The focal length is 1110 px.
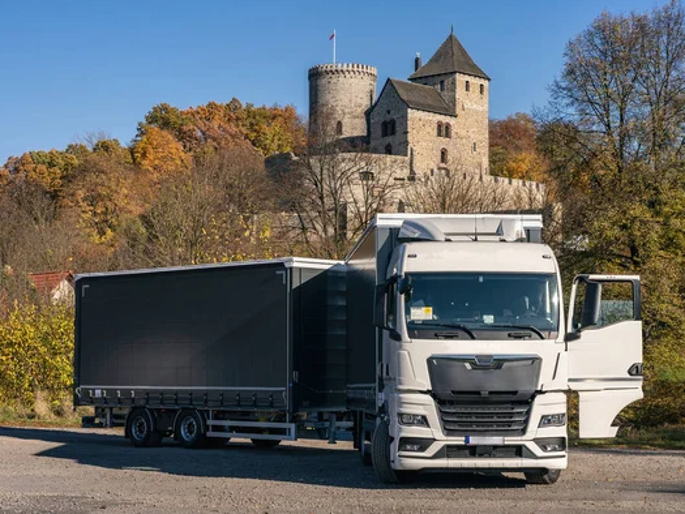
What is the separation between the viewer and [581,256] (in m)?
34.1

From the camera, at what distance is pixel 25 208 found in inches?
3100

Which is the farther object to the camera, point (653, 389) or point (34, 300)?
point (34, 300)

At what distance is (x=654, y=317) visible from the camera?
93.2 ft

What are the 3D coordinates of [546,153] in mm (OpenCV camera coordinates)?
(7569, -3857, 41082)

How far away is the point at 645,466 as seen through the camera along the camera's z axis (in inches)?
661

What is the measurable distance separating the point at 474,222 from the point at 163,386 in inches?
363

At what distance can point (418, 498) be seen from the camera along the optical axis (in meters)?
13.2

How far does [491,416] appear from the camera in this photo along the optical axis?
13.7 m

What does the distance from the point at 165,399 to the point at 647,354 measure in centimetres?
1183

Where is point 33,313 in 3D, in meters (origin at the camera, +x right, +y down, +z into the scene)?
(-9.86, 1.81, 35.41)

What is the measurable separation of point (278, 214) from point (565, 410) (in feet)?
170

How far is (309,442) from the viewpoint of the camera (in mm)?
23899

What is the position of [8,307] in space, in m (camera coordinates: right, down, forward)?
(-12.80, 1.92, 42.54)

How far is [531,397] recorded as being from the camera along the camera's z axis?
1376cm

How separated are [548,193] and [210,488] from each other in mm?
40132

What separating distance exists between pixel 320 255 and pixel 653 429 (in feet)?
87.6

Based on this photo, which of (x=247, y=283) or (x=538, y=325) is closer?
(x=538, y=325)

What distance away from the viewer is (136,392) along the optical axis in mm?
22387

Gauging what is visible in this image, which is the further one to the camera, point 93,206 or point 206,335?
point 93,206

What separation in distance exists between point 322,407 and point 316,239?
40922 millimetres

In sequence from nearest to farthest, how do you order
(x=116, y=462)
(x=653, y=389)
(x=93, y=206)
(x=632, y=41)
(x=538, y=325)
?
(x=538, y=325) < (x=116, y=462) < (x=653, y=389) < (x=632, y=41) < (x=93, y=206)

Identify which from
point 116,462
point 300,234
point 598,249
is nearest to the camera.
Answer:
point 116,462
